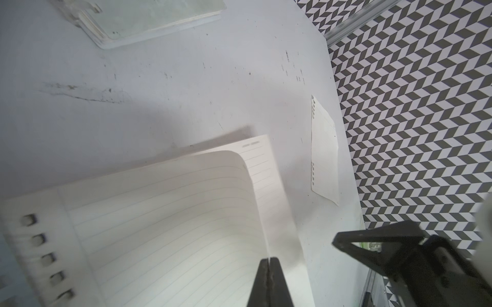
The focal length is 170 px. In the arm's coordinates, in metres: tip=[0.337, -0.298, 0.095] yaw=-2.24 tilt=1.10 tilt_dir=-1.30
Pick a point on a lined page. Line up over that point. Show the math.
Lined page: at (253, 148)
Spot straight below the gripper: (195, 249)
Gap right in the image ≈ 0.056 m
Gap up in the image ≈ 0.094 m
Image right, in the arm's axes = (cos(yaw), sin(yaw)) = (cos(-2.24), sin(-2.24)) = (-0.620, -0.784)
Image up, in the arm's axes = (-sin(yaw), cos(yaw)) = (0.784, -0.620)
Move = gap right * image right + gap up * image up = 0.056 * (-0.620, -0.784) + 0.094 * (0.784, -0.620) = (0.039, -0.102) m
Goal = tip + move = (0.337, -0.298) + (0.039, -0.102) = (0.376, -0.400) m
Length of the move = sqrt(0.039^2 + (-0.102)^2) = 0.109 m
Lined up before the move (within 0.02 m)? 0.109 >= 0.02, so no
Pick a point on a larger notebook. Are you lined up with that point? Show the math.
Larger notebook: at (161, 233)
Spot straight below the gripper: (195, 249)
Gap right in the image ≈ -0.026 m
Gap up in the image ≈ 0.011 m
Image right, in the arm's axes = (cos(yaw), sin(yaw)) = (cos(-2.24), sin(-2.24)) = (-0.620, -0.784)
Image up, in the arm's axes = (-sin(yaw), cos(yaw)) = (0.784, -0.620)
Move = gap right * image right + gap up * image up = -0.026 * (-0.620, -0.784) + 0.011 * (0.784, -0.620) = (0.025, 0.014) m
Goal = tip + move = (0.337, -0.298) + (0.025, 0.014) = (0.362, -0.284) m
Length of the move = sqrt(0.025^2 + 0.014^2) = 0.029 m
Lined up (within 0.02 m)? 0.029 >= 0.02, so no
